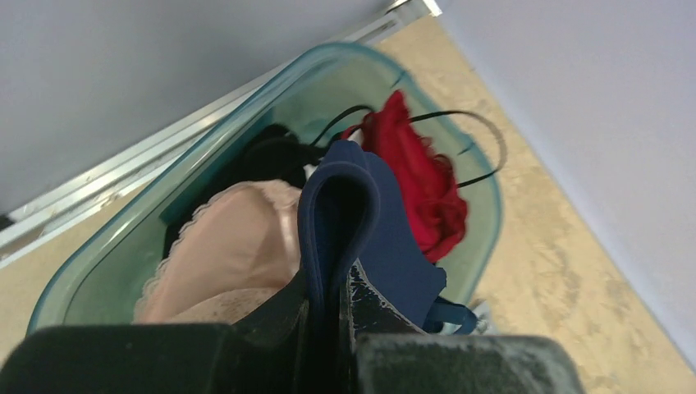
Depth estimate for the surface at (x=585, y=320), please.
Answer: 19.1 inches
Give an estimate of the distance between the surface at (x=304, y=122) and the surface at (x=560, y=118).
Answer: 14.9 inches
farther from camera: the surface at (x=560, y=118) than the surface at (x=24, y=298)? Write 1 for yes and 0 for no.
Answer: 1
